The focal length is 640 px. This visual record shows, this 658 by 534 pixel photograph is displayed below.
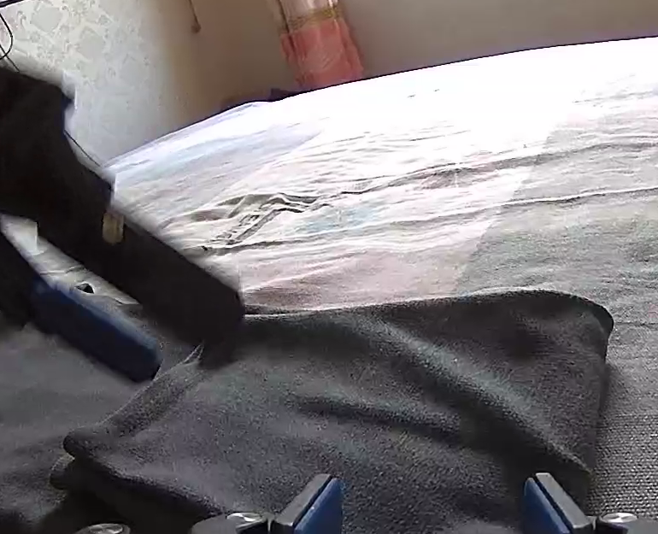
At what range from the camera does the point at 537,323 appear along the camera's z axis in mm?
210

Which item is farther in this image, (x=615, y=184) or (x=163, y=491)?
(x=615, y=184)

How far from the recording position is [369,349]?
0.228 metres

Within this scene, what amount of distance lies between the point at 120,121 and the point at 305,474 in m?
2.459

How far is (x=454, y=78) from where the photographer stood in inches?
42.21

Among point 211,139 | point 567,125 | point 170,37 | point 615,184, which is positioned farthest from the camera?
point 170,37

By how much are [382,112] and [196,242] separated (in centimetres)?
45.2

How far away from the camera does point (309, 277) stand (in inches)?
14.62

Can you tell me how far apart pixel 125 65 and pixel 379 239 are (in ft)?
7.722

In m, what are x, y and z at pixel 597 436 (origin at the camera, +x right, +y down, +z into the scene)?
(0.080, 0.050, 0.173)

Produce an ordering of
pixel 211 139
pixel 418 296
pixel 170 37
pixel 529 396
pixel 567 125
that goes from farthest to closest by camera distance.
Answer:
1. pixel 170 37
2. pixel 211 139
3. pixel 567 125
4. pixel 418 296
5. pixel 529 396

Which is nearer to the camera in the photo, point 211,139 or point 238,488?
point 238,488

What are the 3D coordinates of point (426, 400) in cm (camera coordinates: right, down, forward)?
(3.0, 4.2, 19.6)

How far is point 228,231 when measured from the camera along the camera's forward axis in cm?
54.4

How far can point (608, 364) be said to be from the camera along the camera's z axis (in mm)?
209

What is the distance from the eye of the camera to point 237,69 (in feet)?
9.685

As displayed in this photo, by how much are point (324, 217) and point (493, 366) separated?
12.27 inches

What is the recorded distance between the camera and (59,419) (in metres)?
0.283

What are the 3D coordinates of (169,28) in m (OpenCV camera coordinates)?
(-0.733, -1.063, 2.652)

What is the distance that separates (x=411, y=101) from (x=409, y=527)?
0.824m

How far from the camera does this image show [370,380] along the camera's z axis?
0.709ft

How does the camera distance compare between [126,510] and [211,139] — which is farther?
[211,139]

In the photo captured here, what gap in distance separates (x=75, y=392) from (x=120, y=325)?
0.091 m
